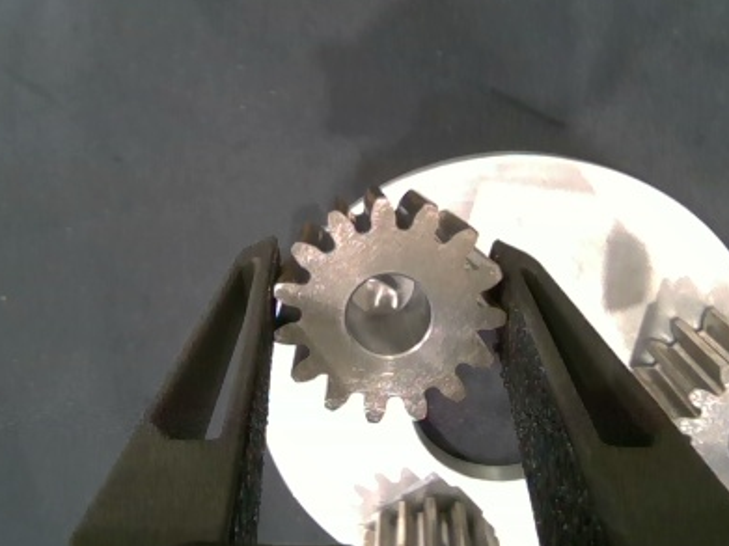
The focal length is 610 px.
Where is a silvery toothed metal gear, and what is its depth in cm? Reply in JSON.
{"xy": [396, 313], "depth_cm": 11.5}
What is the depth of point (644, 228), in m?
0.147
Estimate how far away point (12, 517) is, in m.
0.209
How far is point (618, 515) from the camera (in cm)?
6.7
